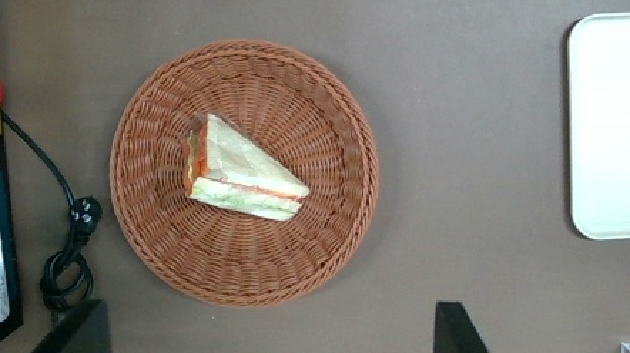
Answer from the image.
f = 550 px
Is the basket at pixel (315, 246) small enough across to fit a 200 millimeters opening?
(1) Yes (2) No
(2)

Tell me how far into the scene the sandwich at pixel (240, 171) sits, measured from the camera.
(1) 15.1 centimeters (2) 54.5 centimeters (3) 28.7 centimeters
(2)

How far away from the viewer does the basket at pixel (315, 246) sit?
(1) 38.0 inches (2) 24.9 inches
(2)

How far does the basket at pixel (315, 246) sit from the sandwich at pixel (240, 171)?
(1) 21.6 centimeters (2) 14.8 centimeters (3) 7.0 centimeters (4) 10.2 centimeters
(2)

